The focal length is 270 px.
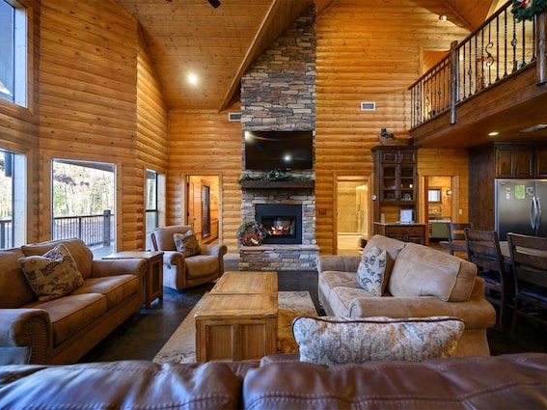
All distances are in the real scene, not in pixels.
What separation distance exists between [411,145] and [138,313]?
19.6 feet

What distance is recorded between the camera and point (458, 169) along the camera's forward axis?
614 centimetres

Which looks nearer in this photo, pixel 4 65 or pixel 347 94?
pixel 4 65

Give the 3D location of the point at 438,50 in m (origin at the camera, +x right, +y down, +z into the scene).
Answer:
(4.03, -3.76, 6.54)

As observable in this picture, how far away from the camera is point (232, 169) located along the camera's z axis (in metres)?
6.83

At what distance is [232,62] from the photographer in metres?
5.65

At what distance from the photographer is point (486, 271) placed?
3.33m

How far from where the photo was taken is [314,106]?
227 inches

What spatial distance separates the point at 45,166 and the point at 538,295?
6.49 meters

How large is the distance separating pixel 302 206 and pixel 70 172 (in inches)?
171

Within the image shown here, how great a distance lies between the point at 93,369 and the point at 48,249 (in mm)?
2661

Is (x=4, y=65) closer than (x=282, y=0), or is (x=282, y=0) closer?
(x=4, y=65)

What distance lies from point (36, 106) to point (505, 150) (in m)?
8.31

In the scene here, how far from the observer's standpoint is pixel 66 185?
15.9 feet

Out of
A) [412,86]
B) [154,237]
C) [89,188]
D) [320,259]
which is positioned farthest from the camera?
[412,86]

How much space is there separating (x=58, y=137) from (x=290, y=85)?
4.32m

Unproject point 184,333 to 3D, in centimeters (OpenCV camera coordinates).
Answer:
(-90, 130, 278)

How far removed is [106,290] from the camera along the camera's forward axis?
2.60 meters

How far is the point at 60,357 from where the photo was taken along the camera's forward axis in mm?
1984

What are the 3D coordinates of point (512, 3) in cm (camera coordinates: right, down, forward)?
(285, -240, 318)

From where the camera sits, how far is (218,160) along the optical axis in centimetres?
684

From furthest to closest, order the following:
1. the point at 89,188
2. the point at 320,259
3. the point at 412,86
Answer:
the point at 412,86
the point at 89,188
the point at 320,259

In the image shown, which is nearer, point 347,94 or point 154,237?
point 154,237
